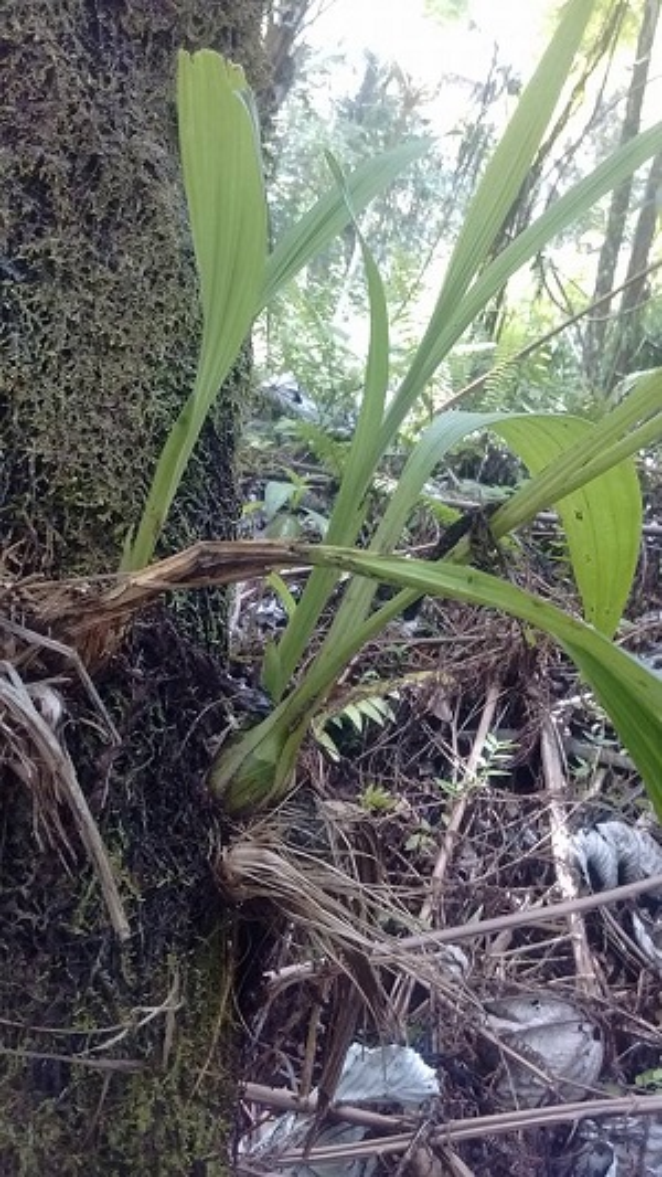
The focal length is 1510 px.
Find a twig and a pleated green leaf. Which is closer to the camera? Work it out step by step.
Twig: at (566, 860), depth ≈ 144.8 cm
Pleated green leaf: at (351, 464), depth ≈ 82.8 cm
Compare the depths: 82.8 < 144.8
Closer: pleated green leaf
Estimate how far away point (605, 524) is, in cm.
85.2
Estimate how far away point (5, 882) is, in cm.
80.8
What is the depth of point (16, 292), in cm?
86.4
